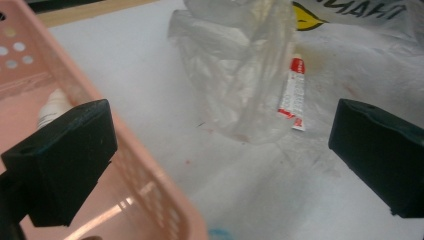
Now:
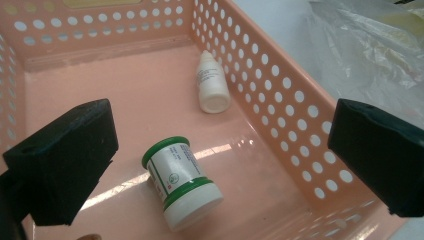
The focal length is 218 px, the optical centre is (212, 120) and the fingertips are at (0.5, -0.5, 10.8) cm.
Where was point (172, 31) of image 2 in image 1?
[23, 71]
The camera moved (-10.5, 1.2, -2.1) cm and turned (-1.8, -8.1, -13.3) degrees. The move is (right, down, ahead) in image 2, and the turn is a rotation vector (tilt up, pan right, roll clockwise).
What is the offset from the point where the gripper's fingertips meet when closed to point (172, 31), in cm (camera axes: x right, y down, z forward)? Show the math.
Same point in image 1: (23, 71)
Lens distortion: small
With the camera's turn undone = (23, 71) rotated by (1.8, 8.1, 13.3) degrees = (85, 34)
Disparity in x = 85 - 172 = -87 px
Pixels from centre = 85 - 212 = -127 px
Depth = (focal length * move right - pixels from centre * move ahead) / disparity = (218 * (-10.5) - (-127) * (-2.1)) / (-87) = (-2289 - 266.7) / (-87) = -2555.7 / (-87) = 29.4 cm
Right of the camera = (x - centre x) * depth / focal length = (172 - 212) * 29.4 / 218 = -5.4 cm
Down from the camera = (y - centre y) * depth / focal length = (31 - 120) * 29.4 / 218 = -12.0 cm
From the fingertips = (right, down, depth) - fingertips = (-5.4, -12.0, 29.4) - (0.5, -0.5, 10.8) = (-5.9, -11.5, 18.6) cm
Between the fingers? no
